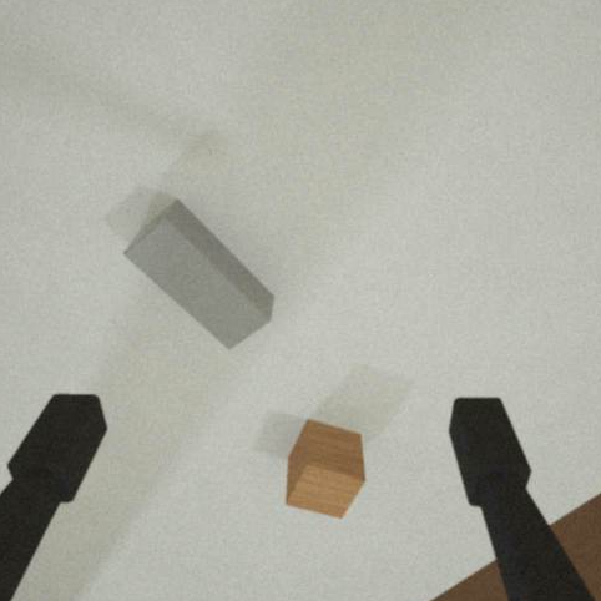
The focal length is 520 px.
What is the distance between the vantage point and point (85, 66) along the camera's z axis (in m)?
0.19

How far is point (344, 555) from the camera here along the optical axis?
345 mm

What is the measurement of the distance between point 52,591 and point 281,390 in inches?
9.55

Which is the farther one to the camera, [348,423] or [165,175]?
[348,423]

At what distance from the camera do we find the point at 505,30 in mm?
182

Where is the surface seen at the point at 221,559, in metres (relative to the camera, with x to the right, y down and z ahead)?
(-0.052, 0.170, 0.349)

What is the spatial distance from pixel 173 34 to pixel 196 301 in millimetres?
102

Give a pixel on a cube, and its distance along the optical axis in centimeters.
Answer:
(324,469), 25.7 centimeters

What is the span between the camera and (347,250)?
23.0 centimetres

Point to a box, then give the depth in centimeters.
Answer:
[201,274], 21.2 centimeters

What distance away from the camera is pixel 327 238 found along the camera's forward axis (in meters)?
0.23

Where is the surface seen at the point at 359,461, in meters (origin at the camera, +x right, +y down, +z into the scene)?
(0.031, 0.083, 0.270)

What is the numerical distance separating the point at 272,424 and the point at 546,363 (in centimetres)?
14.7

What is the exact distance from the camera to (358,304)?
0.24m

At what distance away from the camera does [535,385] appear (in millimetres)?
268

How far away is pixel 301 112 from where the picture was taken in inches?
7.85

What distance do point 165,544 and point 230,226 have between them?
8.99 inches
